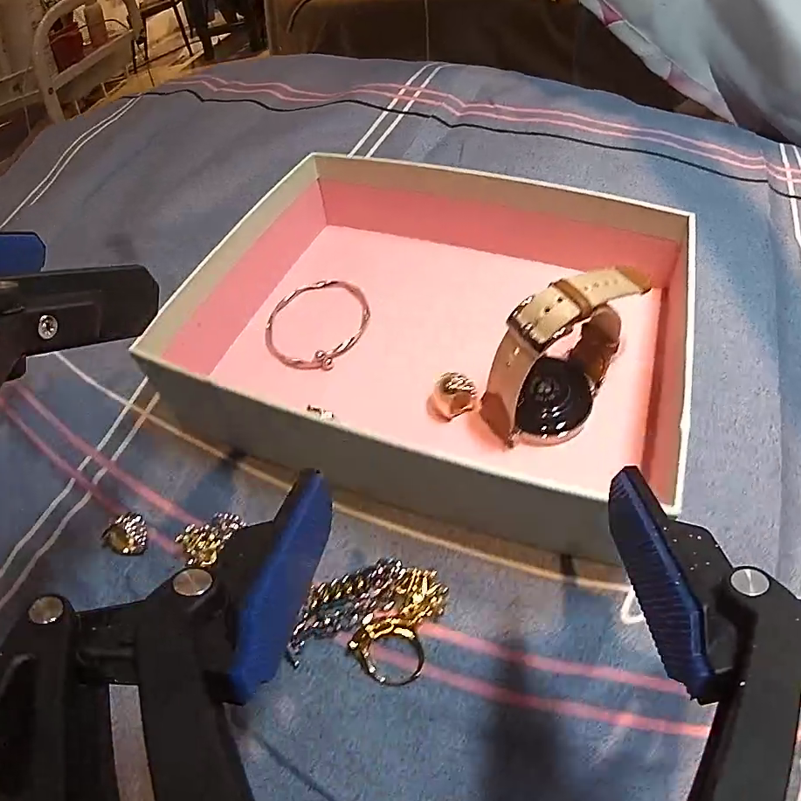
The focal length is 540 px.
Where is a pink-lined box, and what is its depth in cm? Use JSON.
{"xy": [441, 250], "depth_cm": 28.2}
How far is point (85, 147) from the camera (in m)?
0.39
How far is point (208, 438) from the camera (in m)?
0.21
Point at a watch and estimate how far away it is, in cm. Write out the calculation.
Location: (538, 396)
Edges: (509, 446), (595, 270)
Span in the image = sqrt((595 - 509)^2 + (446 - 270)^2) = 196 px
Real span: about 7.3 cm
Distance = focal length * real span / span in the image = 540 * 7.3 / 196 = 20.1 cm
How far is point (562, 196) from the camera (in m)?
0.24
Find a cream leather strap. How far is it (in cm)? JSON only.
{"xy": [572, 301], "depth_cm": 17.7}
